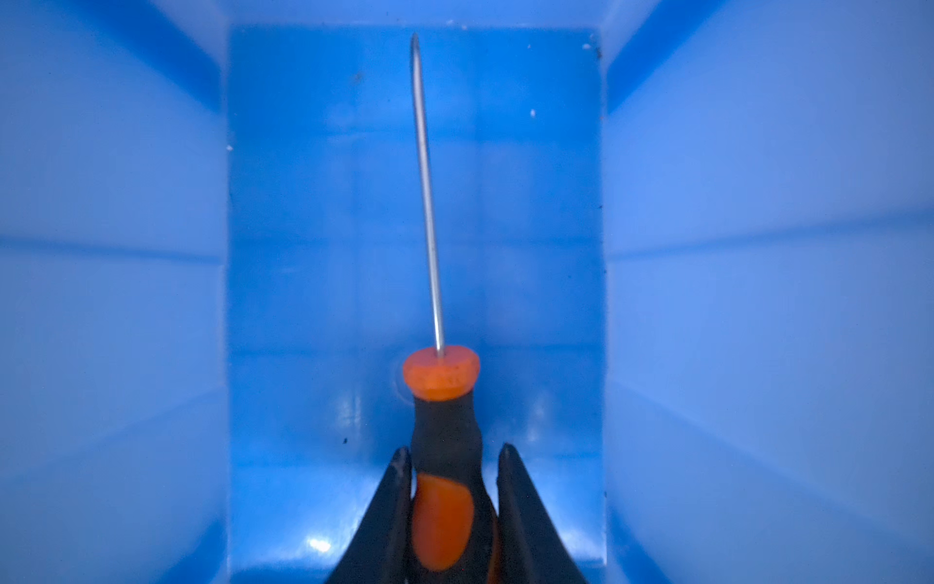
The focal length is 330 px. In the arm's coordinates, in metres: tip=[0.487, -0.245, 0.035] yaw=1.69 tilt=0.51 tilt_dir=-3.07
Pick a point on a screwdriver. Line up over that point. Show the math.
Screwdriver: at (452, 530)
Spot straight below the gripper: (455, 473)
Gap right in the picture ≈ -0.002 m
Gap up in the picture ≈ 0.001 m
Picture right, in the arm's axes = (cos(yaw), sin(yaw)) = (cos(1.69), sin(1.69)) = (-0.119, 0.993)
Picture up, in the arm's axes = (-sin(yaw), cos(yaw)) = (-0.993, -0.119)
Move = gap right * picture right + gap up * picture up = -0.002 * (-0.119, 0.993) + 0.001 * (-0.993, -0.119) = (-0.001, -0.002) m
New position = tip + move = (0.487, -0.245) + (-0.001, -0.002) = (0.486, -0.247) m
Length of the move = sqrt((-0.001)^2 + (-0.002)^2) = 0.002 m
Lined up before the move (within 0.02 m)? 0.002 < 0.02, so yes
